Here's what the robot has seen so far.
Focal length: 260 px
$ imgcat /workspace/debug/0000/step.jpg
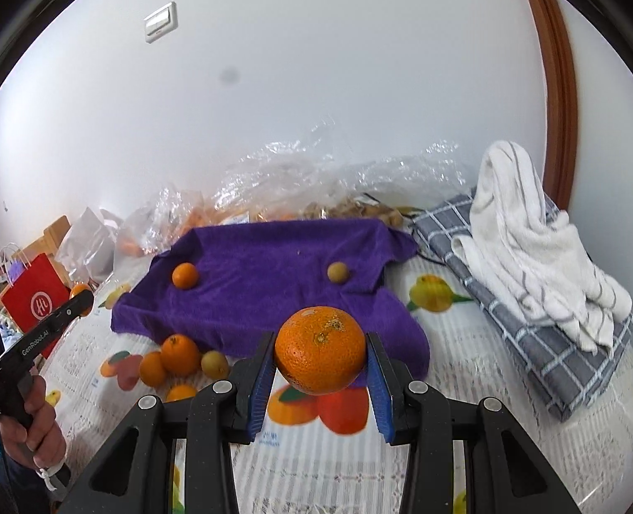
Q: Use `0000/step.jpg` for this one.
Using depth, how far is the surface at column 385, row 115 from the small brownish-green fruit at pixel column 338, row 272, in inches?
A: 11.9 inches.
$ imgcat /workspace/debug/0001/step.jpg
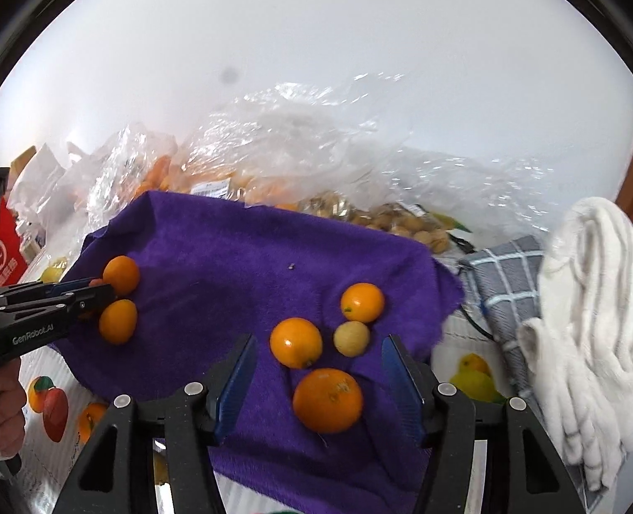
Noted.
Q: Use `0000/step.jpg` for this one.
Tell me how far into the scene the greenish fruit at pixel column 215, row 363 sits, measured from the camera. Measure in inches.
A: 8.0 inches.
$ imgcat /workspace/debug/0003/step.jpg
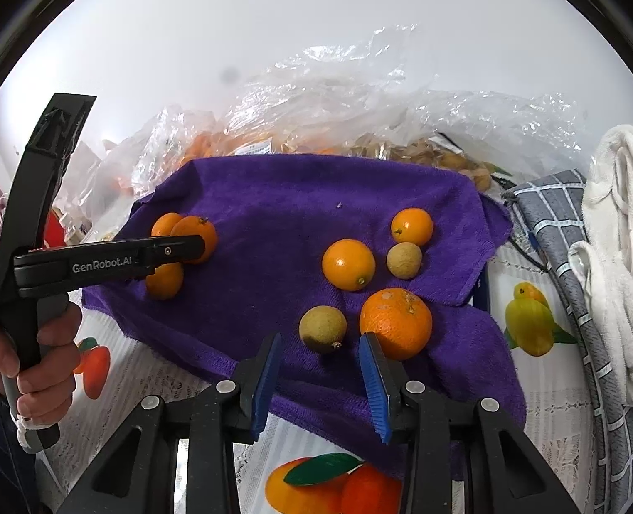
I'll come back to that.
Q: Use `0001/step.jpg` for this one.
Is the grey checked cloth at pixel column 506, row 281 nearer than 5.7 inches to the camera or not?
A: No.
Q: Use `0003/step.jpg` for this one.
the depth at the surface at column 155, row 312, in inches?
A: 7.0 inches.
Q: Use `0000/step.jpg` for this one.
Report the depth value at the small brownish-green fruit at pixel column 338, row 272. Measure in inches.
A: 11.4 inches.
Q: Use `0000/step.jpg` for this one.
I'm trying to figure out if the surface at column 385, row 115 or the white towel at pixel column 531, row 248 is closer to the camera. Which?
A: The white towel at pixel column 531, row 248.
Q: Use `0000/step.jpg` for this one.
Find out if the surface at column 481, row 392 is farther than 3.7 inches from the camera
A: Yes.
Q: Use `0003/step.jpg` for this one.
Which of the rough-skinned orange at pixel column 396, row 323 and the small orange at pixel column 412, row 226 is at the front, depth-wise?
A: The rough-skinned orange.
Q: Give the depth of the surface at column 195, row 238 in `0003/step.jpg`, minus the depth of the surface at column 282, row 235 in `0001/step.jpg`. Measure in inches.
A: -2.6 inches.
